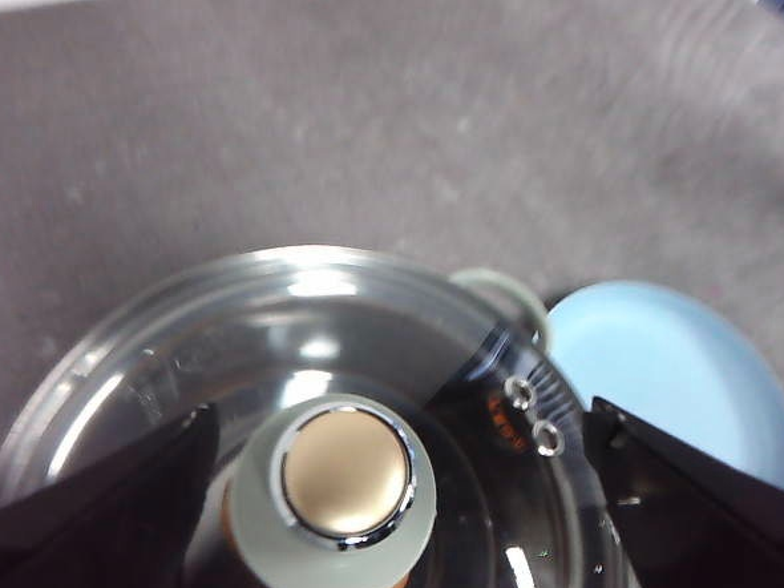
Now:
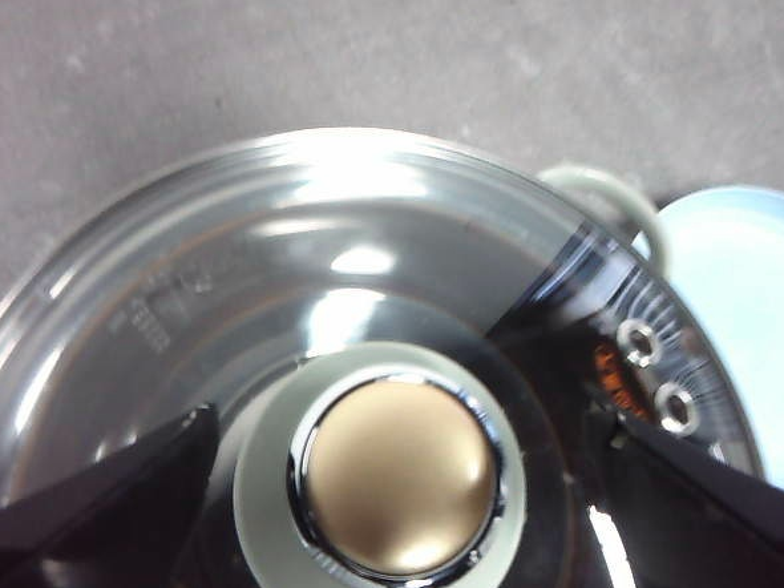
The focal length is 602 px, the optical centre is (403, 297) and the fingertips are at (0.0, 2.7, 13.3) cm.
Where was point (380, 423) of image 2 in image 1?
[332, 438]
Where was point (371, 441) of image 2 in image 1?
[326, 449]
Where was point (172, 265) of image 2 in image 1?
[171, 350]
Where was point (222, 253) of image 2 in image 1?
[209, 342]
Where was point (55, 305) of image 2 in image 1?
[85, 381]
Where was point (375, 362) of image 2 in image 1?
[330, 401]
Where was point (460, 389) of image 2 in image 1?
[393, 423]
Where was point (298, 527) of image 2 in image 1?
[280, 510]
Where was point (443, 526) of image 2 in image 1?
[373, 503]
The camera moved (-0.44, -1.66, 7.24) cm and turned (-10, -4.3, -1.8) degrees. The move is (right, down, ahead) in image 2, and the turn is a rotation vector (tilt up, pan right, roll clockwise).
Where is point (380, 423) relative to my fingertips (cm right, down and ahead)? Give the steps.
Same point in image 1: (332, 438)
Lens distortion: small
With the camera's turn undone = (332, 438) rotated by (10, 4.3, 1.8) degrees = (376, 328)
Shift in y = 328 - 423 = -95 px
Pixels from centre = 328 - 297 = 31 px
Depth = (focal length × move down - pixels from centre × move ahead) / shift = (602 × (-1.66) - 31 × 7.24) / (-95) = (-999.32 - 224.44) / (-95) = -1223.76 / (-95) = 12.9 cm
Right of the camera = (x - centre x) × depth / focal length = (380 - 403) × 12.9 / 602 = -0.5 cm
Down from the camera = (y - centre y) × depth / focal length = (423 - 297) × 12.9 / 602 = 2.7 cm
From the fingertips = (right, down, depth) - fingertips = (-0.5, 2.7, 12.9) - (0.0, 2.7, 13.3) = (-0.5, 0.0, -0.4) cm
Between the fingers? yes
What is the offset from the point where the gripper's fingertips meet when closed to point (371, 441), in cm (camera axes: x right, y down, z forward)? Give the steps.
Same point in image 1: (326, 449)
Lens distortion: small
With the camera's turn undone = (326, 449) rotated by (10, 4.3, 1.8) degrees = (370, 339)
Shift in y = 339 - 441 = -102 px
Pixels from centre = 339 - 297 = 42 px
Depth = (focal length × move down - pixels from centre × move ahead) / shift = (602 × (-1.66) - 42 × 7.24) / (-102) = (-999.32 - 304.08) / (-102) = -1303.4 / (-102) = 12.8 cm
Right of the camera = (x - centre x) × depth / focal length = (371 - 403) × 12.8 / 602 = -0.7 cm
Down from the camera = (y - centre y) × depth / focal length = (441 - 297) × 12.8 / 602 = 3.1 cm
From the fingertips = (right, down, depth) - fingertips = (-0.7, 3.1, 12.8) - (0.0, 2.7, 13.3) = (-0.7, 0.4, -0.5) cm
Between the fingers? yes
